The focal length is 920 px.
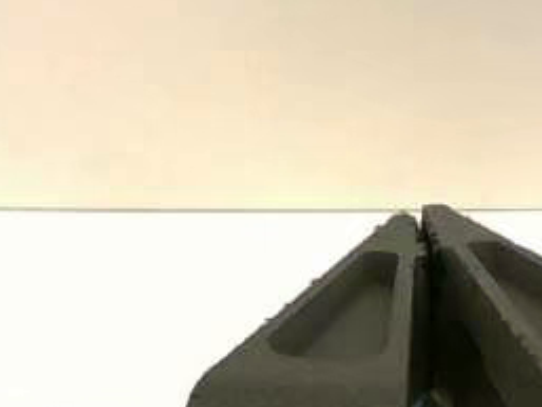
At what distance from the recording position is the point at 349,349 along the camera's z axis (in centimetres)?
9.3

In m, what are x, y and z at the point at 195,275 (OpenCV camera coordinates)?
(-0.057, 0.054, 0.737)

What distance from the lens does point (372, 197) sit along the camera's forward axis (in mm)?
817

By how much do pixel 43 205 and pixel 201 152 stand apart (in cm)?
13.9

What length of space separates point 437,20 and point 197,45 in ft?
0.625

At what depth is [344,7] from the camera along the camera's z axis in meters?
0.697

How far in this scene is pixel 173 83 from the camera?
2.389ft

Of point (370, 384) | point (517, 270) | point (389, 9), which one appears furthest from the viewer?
point (389, 9)

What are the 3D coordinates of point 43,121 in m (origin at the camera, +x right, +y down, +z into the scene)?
(-0.178, -0.067, 0.740)

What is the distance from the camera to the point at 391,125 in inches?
30.35

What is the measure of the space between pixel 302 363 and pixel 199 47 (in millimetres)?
639

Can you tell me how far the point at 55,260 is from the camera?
735 millimetres

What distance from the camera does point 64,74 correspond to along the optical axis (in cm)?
71.5

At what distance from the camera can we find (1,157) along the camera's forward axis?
0.757 metres

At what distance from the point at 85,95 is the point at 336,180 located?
8.83 inches

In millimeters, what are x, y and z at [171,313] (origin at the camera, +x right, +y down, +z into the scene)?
(-71, 79, 701)

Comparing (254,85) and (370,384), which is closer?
(370,384)

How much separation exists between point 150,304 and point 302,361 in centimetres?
62.4

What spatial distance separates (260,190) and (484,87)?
0.693 feet

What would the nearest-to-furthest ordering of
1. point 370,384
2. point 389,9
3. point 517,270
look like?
point 370,384 < point 517,270 < point 389,9

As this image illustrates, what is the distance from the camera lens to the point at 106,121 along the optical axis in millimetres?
745

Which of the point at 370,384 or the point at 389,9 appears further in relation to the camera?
the point at 389,9
